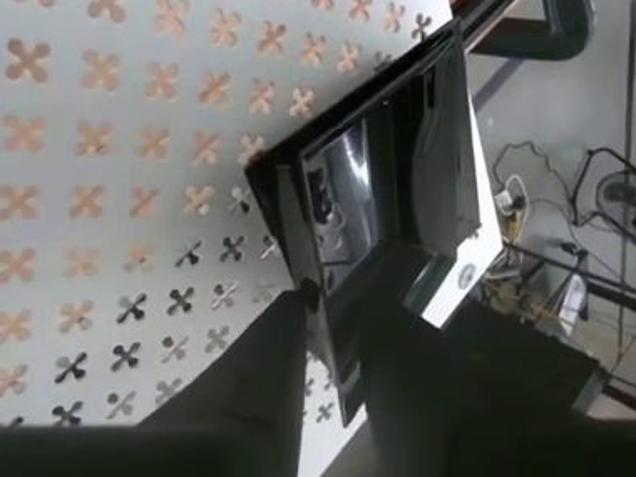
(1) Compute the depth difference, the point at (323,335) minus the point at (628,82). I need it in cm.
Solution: Approximately -260.7 centimeters
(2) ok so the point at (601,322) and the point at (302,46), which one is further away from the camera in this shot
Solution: The point at (601,322)
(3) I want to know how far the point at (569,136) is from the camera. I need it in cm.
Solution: Approximately 249.8 centimeters
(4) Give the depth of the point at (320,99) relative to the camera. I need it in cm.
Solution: Approximately 12.2 centimeters
